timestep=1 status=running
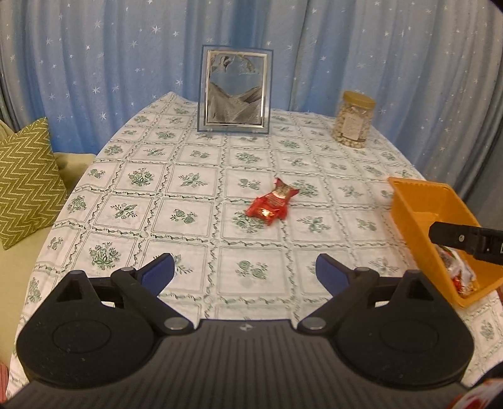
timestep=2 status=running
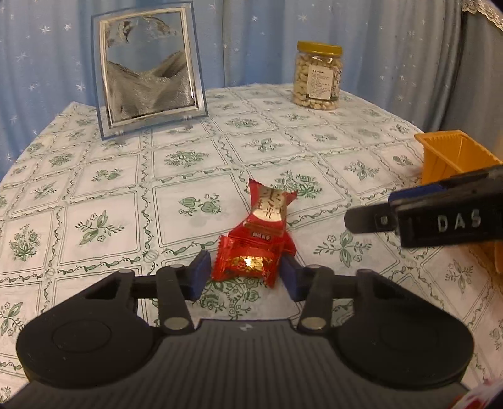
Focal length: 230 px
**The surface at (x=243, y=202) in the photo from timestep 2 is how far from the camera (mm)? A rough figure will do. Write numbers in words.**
Two hundred seventeen millimetres.

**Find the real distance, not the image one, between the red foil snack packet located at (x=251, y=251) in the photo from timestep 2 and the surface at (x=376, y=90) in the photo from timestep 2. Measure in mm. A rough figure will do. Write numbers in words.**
Nine hundred fourteen millimetres.

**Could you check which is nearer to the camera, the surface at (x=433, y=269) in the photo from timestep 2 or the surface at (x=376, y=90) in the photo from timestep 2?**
The surface at (x=433, y=269) in the photo from timestep 2.

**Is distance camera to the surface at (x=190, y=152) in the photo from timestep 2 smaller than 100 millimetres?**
No.

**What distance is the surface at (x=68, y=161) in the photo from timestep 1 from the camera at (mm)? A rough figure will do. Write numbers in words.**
Seven hundred twenty-seven millimetres.

